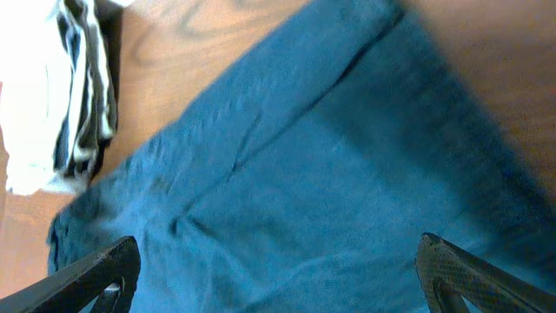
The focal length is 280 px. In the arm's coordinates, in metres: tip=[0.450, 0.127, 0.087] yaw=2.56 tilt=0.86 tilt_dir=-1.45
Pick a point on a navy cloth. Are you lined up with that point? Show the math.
Navy cloth: at (334, 155)
Going straight down, the gripper lands at: (370, 237)
Error right in the picture ~ -0.021 m
Error up in the picture ~ 0.052 m
Picture right, in the arm's axes = (cos(yaw), sin(yaw)) = (cos(2.56), sin(2.56)) = (-0.836, 0.549)
Picture up, in the arm's axes = (-sin(yaw), cos(yaw)) = (-0.549, -0.836)
Move = error right * picture right + error up * picture up = -0.021 * (-0.836, 0.549) + 0.052 * (-0.549, -0.836) = (-0.011, -0.055) m
Target = tip + move = (0.450, 0.127) + (-0.011, -0.055) = (0.439, 0.072) m
Length of the move = sqrt((-0.011)**2 + (-0.055)**2) = 0.056 m
Lined up (within 0.02 m)? 0.056 >= 0.02, so no
